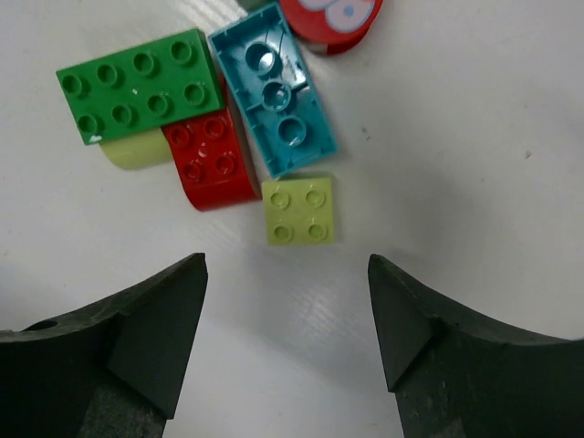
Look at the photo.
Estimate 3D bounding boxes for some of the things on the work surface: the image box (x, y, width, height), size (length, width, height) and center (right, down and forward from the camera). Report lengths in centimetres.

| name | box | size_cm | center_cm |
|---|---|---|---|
| red toy block | [162, 87, 98, 124] | [4.8, 3.3, 2.4] | [-3.5, -3.0, 16.7] |

